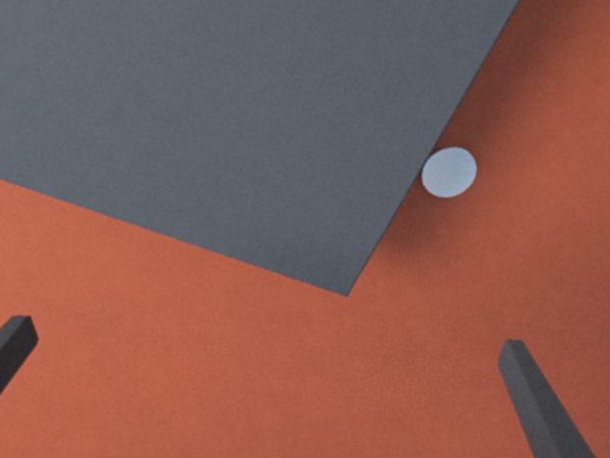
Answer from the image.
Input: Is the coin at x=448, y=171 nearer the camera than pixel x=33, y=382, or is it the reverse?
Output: Pretty sure it's the coin at x=448, y=171.
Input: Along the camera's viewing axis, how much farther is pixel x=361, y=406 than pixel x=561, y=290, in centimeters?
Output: Looks like 4.4 cm.
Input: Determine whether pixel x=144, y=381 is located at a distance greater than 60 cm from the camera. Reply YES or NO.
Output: NO.
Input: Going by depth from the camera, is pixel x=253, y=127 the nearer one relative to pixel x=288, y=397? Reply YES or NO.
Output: YES.
